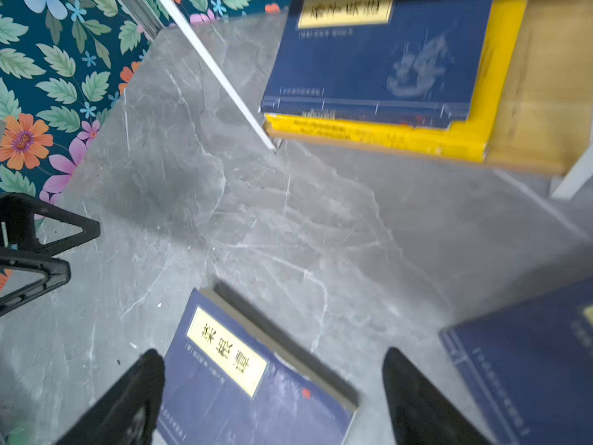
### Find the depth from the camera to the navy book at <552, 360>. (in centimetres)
18.8 cm

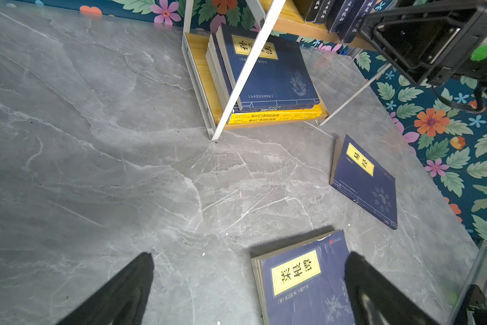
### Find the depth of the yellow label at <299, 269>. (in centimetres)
29.3 cm

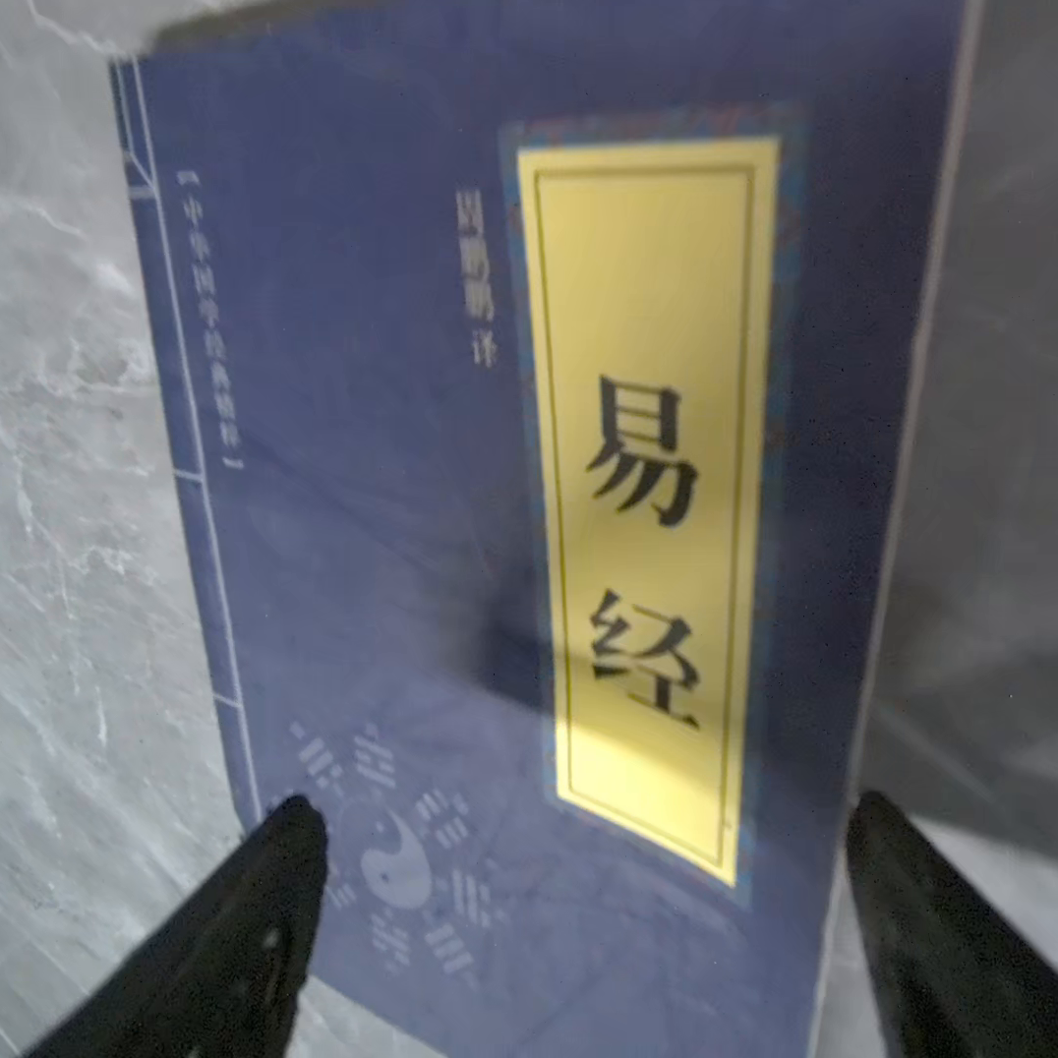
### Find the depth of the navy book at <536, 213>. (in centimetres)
8.1 cm

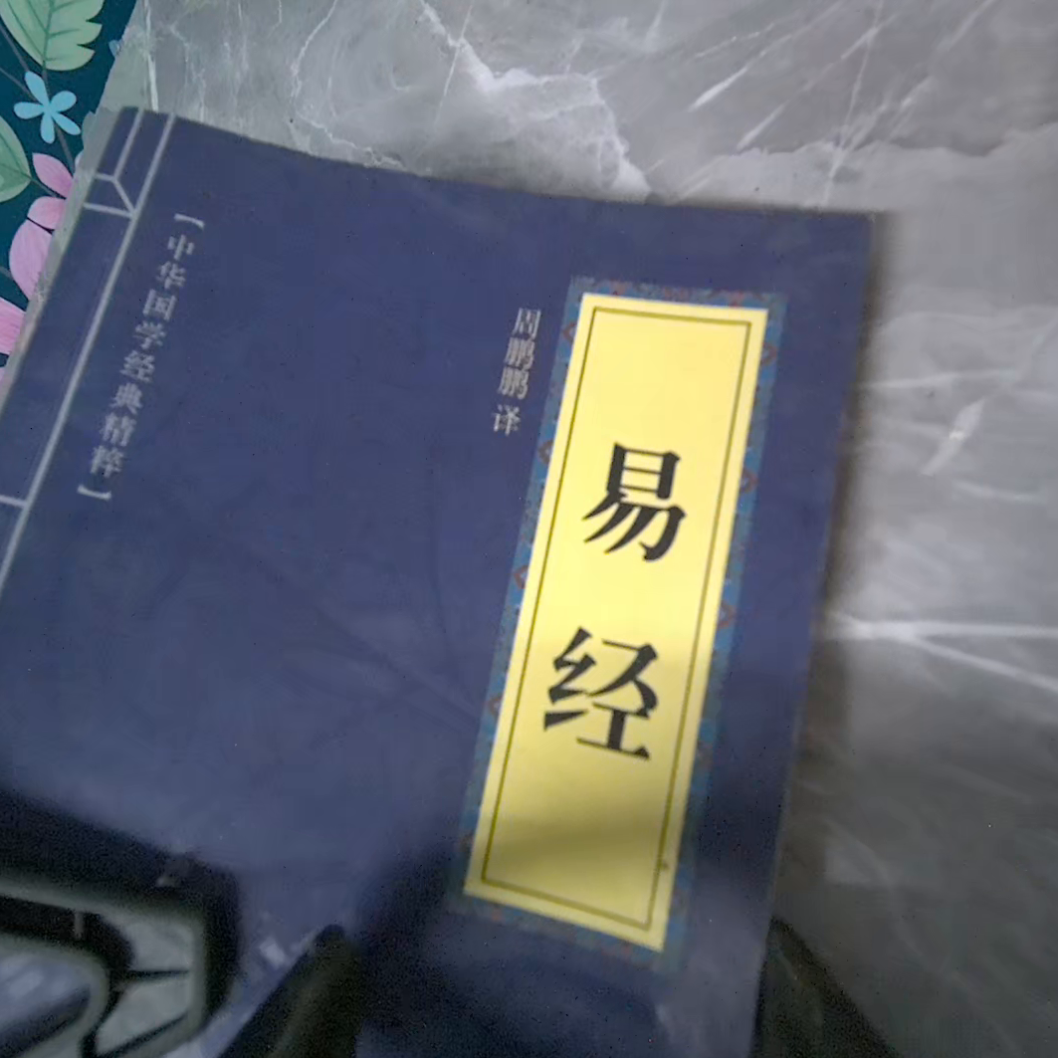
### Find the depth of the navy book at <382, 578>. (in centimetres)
10.1 cm

